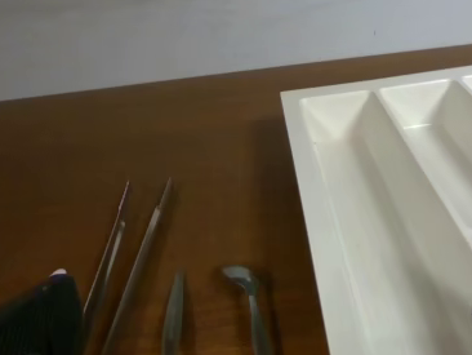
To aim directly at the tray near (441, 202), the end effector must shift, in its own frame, down.
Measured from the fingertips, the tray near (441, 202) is 0.211 m away.
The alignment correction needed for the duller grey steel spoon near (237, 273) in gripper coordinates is 0.031 m left and 0.142 m down.
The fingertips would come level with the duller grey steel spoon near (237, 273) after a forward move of 0.160 m.
